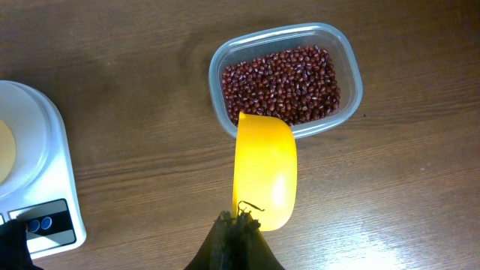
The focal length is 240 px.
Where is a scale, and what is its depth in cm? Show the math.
Location: (39, 201)
Edges: (13, 81), (48, 254)
Span in the image = √((48 − 13)² + (254 − 81)²) = 177 px
True span ≈ 21.3 cm
Depth = focal length × true span ÷ span in the image = 240 × 21.3 ÷ 177 = 28.9 cm
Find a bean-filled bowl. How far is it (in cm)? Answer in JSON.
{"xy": [283, 74], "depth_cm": 29.3}
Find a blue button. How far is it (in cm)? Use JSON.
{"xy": [47, 220], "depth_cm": 28.7}
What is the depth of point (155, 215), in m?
0.310
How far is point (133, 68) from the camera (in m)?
0.334
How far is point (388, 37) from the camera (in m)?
0.352
